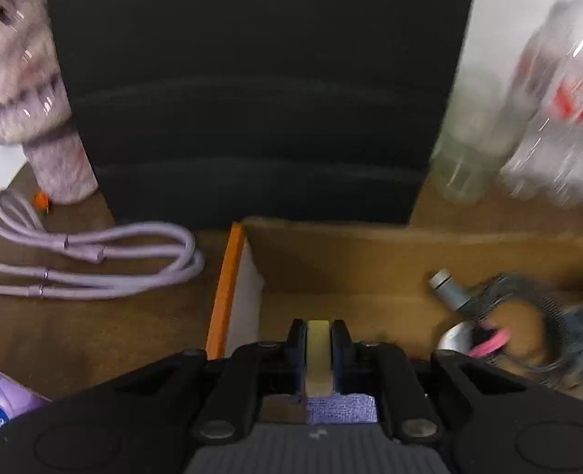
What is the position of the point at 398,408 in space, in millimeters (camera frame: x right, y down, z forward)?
(22, 36, 63)

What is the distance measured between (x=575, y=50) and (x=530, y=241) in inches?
7.13

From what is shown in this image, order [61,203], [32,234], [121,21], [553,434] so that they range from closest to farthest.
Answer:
[553,434]
[121,21]
[32,234]
[61,203]

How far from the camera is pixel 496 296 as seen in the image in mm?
202

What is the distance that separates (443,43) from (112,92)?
0.20m

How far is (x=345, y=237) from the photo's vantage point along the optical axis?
7.57 inches

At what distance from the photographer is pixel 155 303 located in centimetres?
23.6

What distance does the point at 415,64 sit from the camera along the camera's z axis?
6.45 inches

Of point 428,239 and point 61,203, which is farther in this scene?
point 61,203

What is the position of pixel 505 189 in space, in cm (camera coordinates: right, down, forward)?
(22.1, -5.1, 30.6)

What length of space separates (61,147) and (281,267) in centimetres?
23.6

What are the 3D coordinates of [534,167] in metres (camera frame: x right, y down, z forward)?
(0.253, -0.075, 0.290)

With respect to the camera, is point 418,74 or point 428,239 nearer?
point 418,74

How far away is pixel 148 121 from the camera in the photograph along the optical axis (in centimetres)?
21.1

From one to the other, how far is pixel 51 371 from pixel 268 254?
19.4 cm

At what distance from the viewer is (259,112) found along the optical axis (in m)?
0.20

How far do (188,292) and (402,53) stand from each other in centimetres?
21.0

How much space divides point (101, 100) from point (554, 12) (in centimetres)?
36.3

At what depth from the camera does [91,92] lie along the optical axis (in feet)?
0.62

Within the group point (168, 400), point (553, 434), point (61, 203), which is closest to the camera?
point (553, 434)

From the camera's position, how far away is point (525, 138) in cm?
25.3

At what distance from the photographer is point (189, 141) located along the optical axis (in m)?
0.22

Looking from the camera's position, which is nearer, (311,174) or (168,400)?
(168,400)
